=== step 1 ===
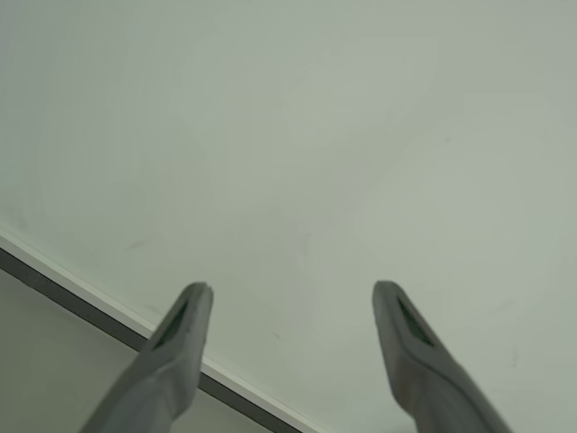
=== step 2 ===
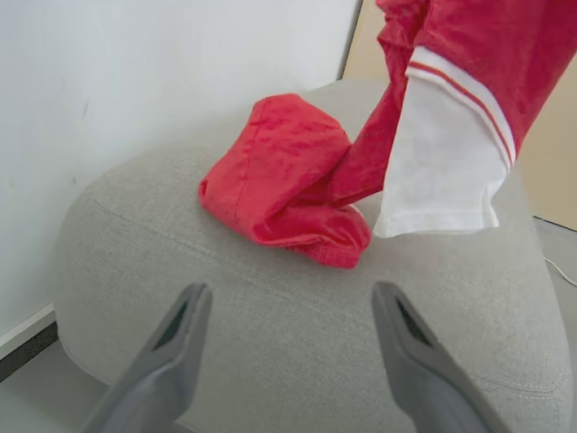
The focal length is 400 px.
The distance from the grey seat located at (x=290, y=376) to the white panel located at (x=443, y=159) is 22.2 cm.
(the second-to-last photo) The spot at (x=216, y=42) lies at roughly 51.7 cm from the camera.
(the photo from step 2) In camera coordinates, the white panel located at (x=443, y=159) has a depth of 30.1 cm.
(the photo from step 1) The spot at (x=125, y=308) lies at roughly 66.8 cm from the camera.
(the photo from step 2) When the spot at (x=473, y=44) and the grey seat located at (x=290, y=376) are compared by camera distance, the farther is the grey seat located at (x=290, y=376).
